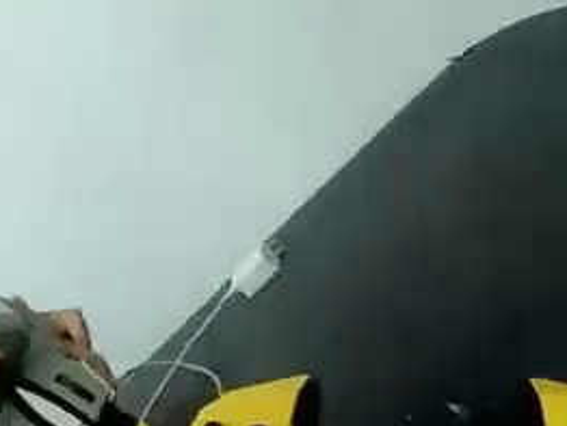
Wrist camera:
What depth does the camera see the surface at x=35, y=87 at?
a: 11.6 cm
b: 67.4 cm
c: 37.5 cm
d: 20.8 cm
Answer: b
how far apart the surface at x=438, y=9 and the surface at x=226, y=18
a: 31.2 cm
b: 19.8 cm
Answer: a
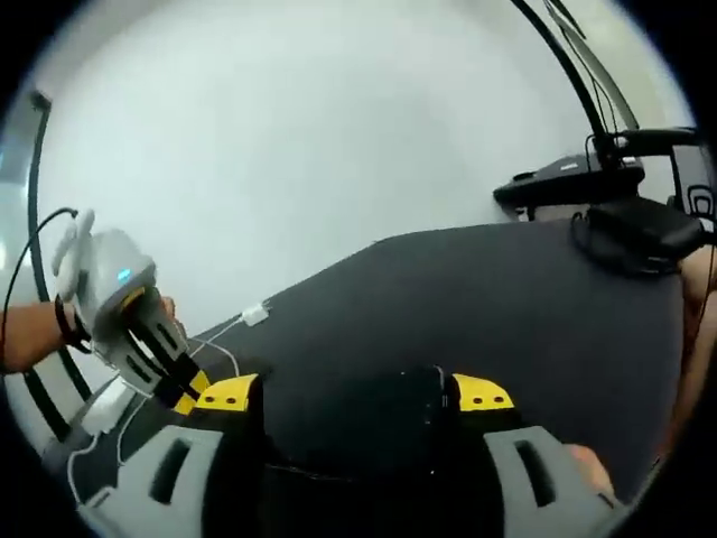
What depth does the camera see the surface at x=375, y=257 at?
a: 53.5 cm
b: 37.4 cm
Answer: a
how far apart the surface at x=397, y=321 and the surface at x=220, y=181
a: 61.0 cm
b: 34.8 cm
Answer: a
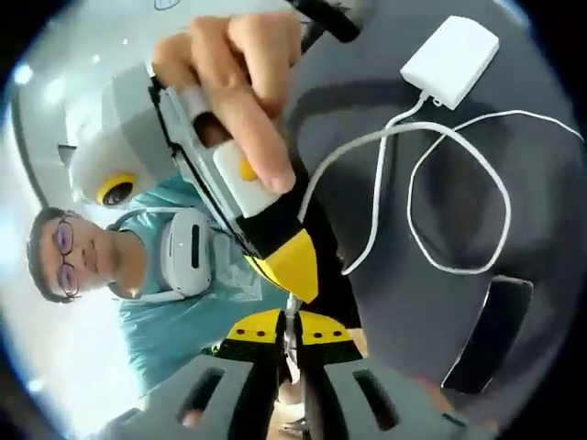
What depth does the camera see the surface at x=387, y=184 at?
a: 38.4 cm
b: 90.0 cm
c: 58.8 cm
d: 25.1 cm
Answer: d
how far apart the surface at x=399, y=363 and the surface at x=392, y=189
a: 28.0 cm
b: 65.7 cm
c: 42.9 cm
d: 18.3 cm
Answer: a
